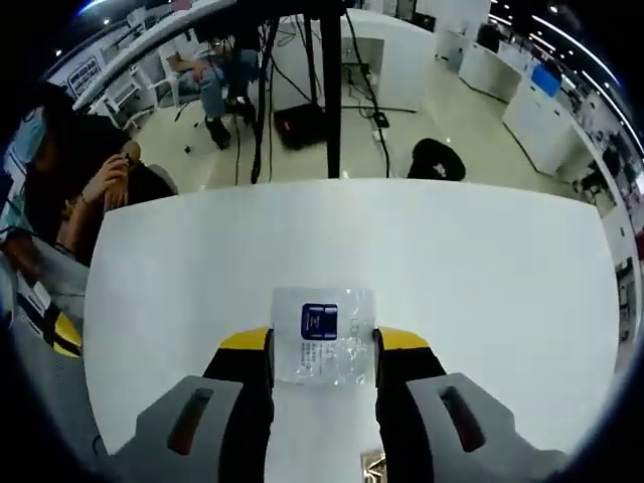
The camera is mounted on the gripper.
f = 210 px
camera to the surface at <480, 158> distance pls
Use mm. 1263
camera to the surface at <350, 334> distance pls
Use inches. 4.6
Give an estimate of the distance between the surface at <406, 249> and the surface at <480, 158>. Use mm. 1722
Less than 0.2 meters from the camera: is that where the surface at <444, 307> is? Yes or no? Yes
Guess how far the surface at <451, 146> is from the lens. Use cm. 130.1
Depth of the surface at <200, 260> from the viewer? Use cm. 17.2
